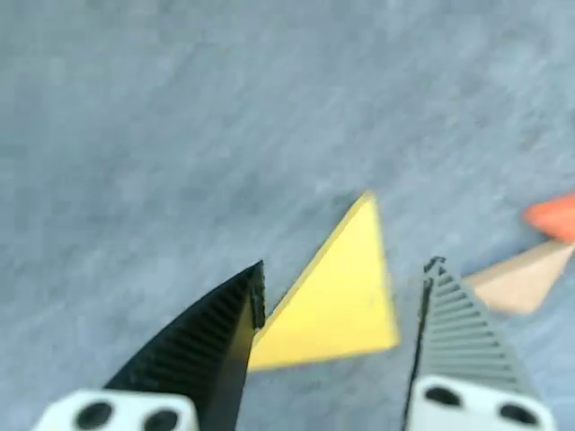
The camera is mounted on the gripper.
If I'm looking through this camera, how far away is the yellow triangle at (337, 306)? Report lengths in centimetres. Round it. Tell me briefly.

Roughly 16cm.

I want to know how far pixel (544, 259) is from the camera. Report lengths in centimetres. Round it. Tell me briefly.

About 15cm from the camera.

Next: pixel (522, 336) or pixel (322, 139), which is closer to the camera? Tell me briefly.

pixel (322, 139)

dist the yellow triangle at (337, 306) to pixel (486, 138)? Report lengths in centimetres. Round it. Tell me briefly.

Around 8cm, point to point.

What's the camera depth reading for pixel (486, 138)? Report lengths in centimetres. Round it. Tell me briefly.

I'd estimate 14cm.

Tell me the distance between the camera and pixel (254, 382). Report lengths in centimetres. Round it. Tell me briefly.

I'd estimate 19cm.

Which would the camera see as farther away: pixel (270, 46) or pixel (483, 258)? Tell me briefly.

Looks like pixel (483, 258).

How distant is pixel (544, 259) from pixel (483, 258)? Report lengths in centimetres. Round it. Tell me briefly.

2cm

